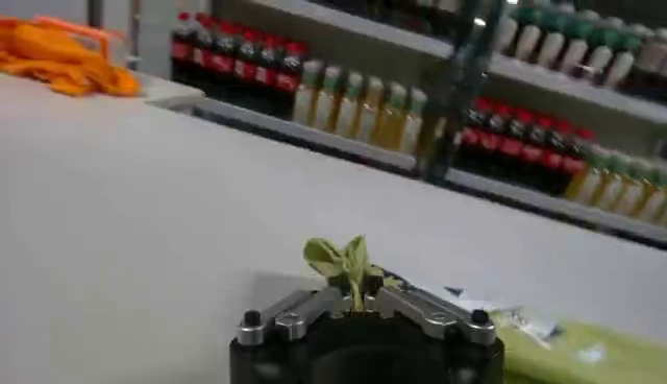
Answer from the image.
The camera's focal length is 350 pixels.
**Question:** Which of these two is further from the camera: the shirt at x=584, y=355, the spot at x=422, y=248? Answer in JSON.
**Answer:** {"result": "spot at x=422, y=248"}

**Question:** Work out how far the shirt at x=584, y=355 is from the spot at x=278, y=139. (Unit: centimeters) Answer in JSON.
**Answer:** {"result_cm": 119.2}

**Question:** Please compare the spot at x=583, y=183 and the spot at x=34, y=88 and say which is nearer to the camera. Answer in JSON.
**Answer:** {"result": "spot at x=34, y=88"}

